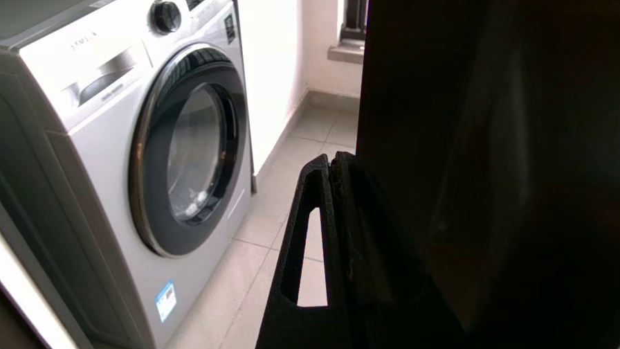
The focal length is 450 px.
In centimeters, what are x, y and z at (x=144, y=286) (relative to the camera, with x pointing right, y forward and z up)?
(-36.2, 94.4, -24.4)

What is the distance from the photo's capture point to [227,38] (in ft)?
3.515

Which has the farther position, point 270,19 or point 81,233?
point 270,19

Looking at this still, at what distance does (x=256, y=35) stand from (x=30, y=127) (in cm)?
79.1

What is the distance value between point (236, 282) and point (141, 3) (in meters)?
0.827

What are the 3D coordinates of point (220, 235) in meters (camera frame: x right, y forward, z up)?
(-0.265, 1.280, -0.178)

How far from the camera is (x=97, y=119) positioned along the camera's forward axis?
2.297 ft

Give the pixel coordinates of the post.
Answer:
(430, 70)

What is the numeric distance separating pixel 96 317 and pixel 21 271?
473 mm

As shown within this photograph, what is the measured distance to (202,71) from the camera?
0.953 meters

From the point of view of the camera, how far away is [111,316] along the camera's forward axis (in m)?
1.027

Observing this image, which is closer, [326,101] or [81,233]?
[81,233]

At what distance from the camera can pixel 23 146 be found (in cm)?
70.8

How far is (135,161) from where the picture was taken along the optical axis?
80.6 centimetres

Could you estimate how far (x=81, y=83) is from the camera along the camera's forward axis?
67.6 cm

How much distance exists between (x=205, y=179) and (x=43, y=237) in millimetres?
388

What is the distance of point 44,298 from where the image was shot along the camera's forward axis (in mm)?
696

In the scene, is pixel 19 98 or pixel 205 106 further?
pixel 205 106
